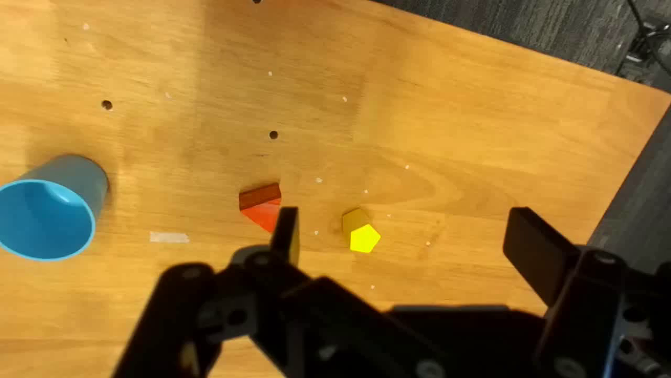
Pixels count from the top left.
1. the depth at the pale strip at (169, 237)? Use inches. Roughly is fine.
Approximately 18 in.
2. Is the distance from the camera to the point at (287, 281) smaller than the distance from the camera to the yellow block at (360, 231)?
yep
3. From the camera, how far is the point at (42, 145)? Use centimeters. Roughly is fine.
That's 38 cm.
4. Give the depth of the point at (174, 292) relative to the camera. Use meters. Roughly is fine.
The point at (174, 292) sits about 0.10 m away.
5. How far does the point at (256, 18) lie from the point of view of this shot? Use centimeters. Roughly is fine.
The depth is 38 cm.
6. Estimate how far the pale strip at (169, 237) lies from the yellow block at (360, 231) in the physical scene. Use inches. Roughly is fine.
I'd say 9 in.
